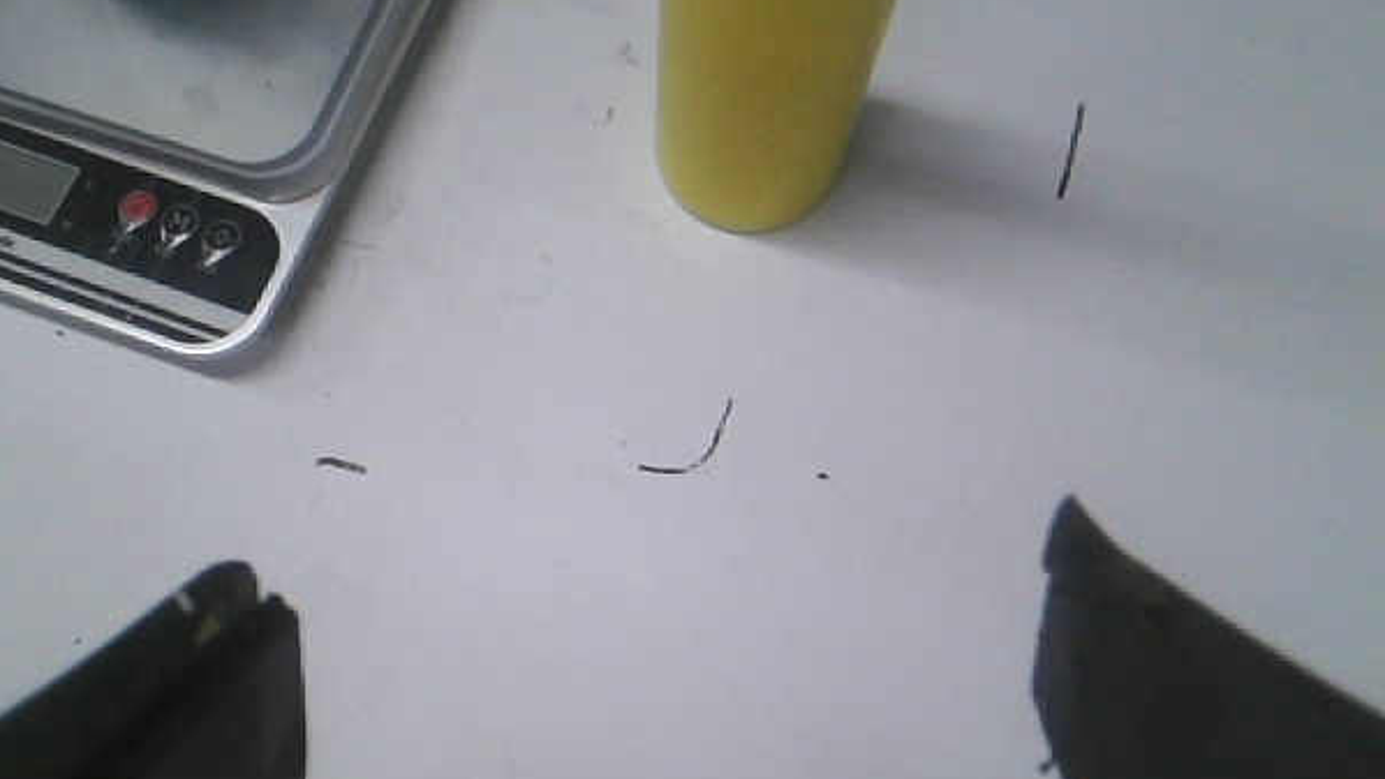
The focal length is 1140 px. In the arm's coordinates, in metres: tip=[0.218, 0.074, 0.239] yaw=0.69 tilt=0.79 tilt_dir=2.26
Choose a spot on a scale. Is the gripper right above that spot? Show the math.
Scale: at (128, 165)
Going straight down, the gripper lands at: (670, 770)
Offset right in the image: about -0.167 m
Offset up in the image: about 0.179 m
Image right, in the arm's axes = (cos(yaw), sin(yaw)) = (cos(0.69), sin(0.69)) = (0.771, 0.637)
Image up, in the arm's axes = (-sin(yaw), cos(yaw)) = (-0.637, 0.771)
Move = offset right * image right + offset up * image up = -0.167 * (0.771, 0.637) + 0.179 * (-0.637, 0.771) = (-0.243, 0.032) m
Target = tip + move = (0.218, 0.074) + (-0.243, 0.032) = (-0.025, 0.106) m
Distance to move = sqrt((-0.243)^2 + 0.032^2) = 0.245 m
Lined up (within 0.02 m)? 0.245 >= 0.02, so no
